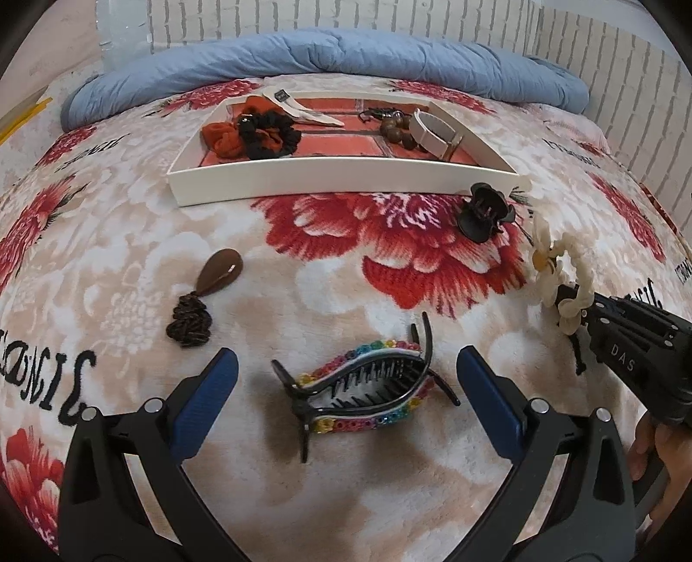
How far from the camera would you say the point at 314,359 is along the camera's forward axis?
13.3cm

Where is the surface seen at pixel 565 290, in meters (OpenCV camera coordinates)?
(0.163, 0.012, 0.148)

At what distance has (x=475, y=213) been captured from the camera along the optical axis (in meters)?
0.20

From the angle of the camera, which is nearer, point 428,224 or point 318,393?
point 318,393

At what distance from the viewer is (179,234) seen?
178 millimetres

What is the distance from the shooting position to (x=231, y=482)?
0.09m

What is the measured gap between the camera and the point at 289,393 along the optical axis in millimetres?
103

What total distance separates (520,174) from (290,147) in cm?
30.3

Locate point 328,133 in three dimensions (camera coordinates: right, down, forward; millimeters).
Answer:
(-21, -172, 294)

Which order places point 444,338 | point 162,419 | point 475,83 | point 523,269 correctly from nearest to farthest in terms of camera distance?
point 162,419 < point 444,338 < point 523,269 < point 475,83

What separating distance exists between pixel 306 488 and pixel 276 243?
151 millimetres

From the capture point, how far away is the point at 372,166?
199mm

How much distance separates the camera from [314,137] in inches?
11.24

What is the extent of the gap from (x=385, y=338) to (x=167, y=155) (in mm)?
325

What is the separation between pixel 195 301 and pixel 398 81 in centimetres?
76.8

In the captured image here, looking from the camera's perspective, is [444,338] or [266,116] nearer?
[444,338]

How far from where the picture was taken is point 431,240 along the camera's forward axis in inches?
7.75

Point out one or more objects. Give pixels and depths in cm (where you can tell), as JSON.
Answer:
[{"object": "rolled blue duvet", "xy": [328, 56], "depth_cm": 54.9}, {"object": "rainbow-trimmed black hair clip", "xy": [368, 389], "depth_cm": 11.4}, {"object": "dark knot", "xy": [190, 321], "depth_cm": 12.7}, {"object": "white bracelet", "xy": [432, 129]}, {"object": "white tray", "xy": [346, 177], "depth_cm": 20.5}]
